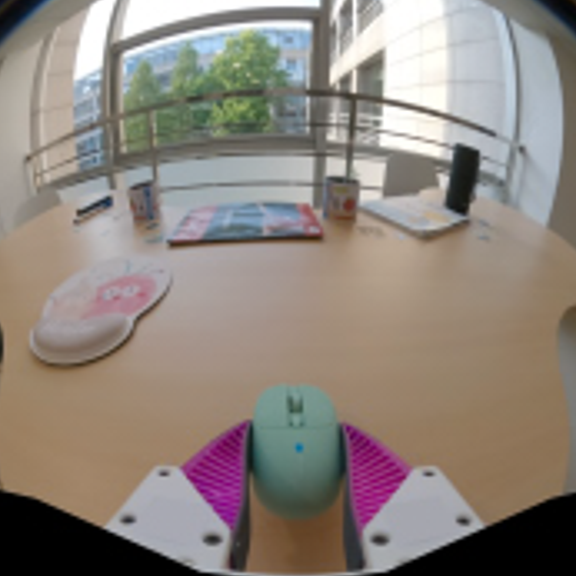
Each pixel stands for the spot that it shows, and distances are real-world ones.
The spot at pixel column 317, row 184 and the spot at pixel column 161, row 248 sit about 158.9 cm from each other.
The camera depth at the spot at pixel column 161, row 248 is 48.7 cm.
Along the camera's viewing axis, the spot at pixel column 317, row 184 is 188.4 cm out.
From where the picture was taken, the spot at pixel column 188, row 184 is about 187.9 cm away.
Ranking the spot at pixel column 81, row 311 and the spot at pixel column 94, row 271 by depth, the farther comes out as the spot at pixel column 94, row 271.
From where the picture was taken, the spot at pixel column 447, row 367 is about 26.7 cm away.
